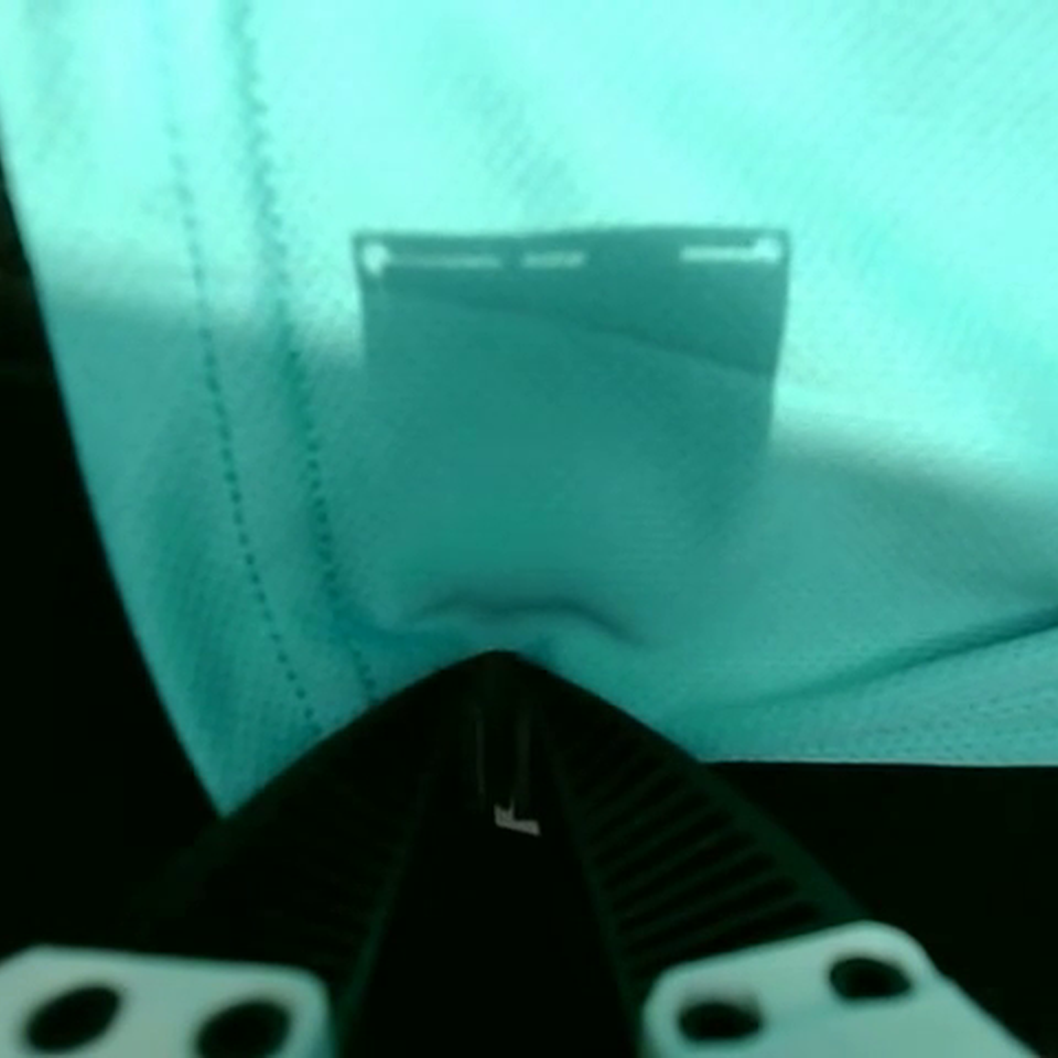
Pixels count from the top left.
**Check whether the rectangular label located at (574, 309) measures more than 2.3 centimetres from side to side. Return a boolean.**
true

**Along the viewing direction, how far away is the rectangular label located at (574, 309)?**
~10.8 centimetres

